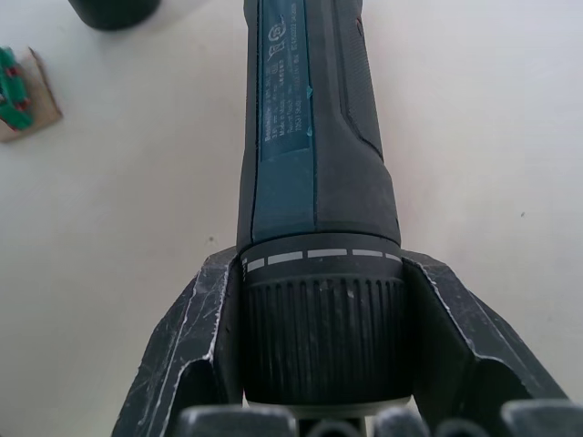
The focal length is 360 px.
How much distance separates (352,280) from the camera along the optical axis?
68 mm

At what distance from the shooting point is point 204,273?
0.07 meters

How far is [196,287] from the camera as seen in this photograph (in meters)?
0.07

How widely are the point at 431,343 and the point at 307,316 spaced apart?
0.96 inches

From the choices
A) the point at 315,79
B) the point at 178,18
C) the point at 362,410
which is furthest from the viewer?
the point at 178,18

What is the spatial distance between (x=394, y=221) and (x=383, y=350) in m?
0.03

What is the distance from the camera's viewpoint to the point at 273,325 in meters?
0.07

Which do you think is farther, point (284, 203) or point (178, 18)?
point (178, 18)

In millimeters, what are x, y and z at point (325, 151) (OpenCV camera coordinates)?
(7, -14, 79)

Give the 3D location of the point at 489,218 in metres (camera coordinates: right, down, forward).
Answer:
(0.075, 0.001, 0.136)

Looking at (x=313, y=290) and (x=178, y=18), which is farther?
(x=178, y=18)

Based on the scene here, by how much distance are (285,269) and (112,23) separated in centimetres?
18.8

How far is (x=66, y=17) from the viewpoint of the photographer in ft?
0.65

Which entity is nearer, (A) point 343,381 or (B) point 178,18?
(A) point 343,381

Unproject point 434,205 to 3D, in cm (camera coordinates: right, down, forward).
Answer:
(5.5, -0.4, 13.8)

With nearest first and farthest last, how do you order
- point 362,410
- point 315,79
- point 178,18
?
1. point 362,410
2. point 315,79
3. point 178,18

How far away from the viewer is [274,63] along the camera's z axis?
3.69 inches

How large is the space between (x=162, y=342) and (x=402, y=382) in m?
0.05

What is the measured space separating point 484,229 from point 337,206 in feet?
0.28

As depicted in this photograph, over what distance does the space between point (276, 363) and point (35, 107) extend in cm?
18.0

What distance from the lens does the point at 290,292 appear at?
6.9cm

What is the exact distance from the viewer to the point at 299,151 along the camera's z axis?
0.263 ft

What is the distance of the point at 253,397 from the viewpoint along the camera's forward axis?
0.231 feet
